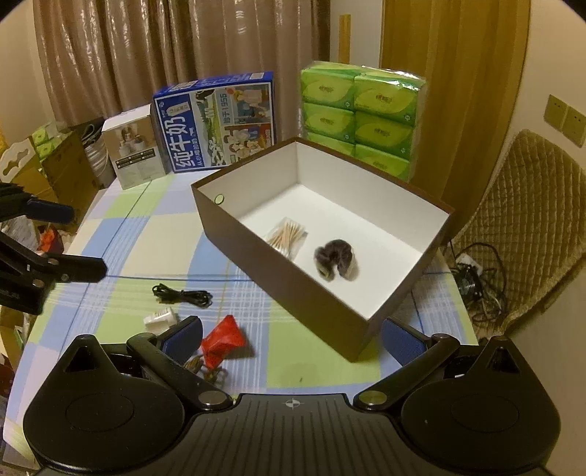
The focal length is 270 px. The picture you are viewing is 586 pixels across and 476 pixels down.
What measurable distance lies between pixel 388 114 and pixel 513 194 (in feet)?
1.690

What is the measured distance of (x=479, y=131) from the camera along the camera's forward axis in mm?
662

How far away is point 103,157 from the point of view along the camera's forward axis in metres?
1.256

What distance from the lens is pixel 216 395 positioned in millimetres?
59

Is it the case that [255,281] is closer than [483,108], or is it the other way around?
[255,281]

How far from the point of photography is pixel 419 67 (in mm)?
534

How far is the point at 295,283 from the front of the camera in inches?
12.47

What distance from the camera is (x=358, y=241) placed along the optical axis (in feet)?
1.561

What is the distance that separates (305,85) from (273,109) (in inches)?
3.54

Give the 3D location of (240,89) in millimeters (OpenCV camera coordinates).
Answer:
(-108, -355, 504)

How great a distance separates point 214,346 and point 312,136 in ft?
1.693

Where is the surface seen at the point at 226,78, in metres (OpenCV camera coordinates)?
(-0.147, -0.403, 0.518)

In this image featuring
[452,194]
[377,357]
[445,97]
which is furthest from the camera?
[452,194]

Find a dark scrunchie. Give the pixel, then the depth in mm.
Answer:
(335, 258), 432 mm

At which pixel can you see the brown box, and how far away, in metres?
[278, 278], 0.346 metres

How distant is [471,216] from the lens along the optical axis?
0.825 m

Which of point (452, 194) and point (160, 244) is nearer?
point (160, 244)

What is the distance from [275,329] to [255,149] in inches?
17.27

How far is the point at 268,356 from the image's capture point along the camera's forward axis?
345 mm
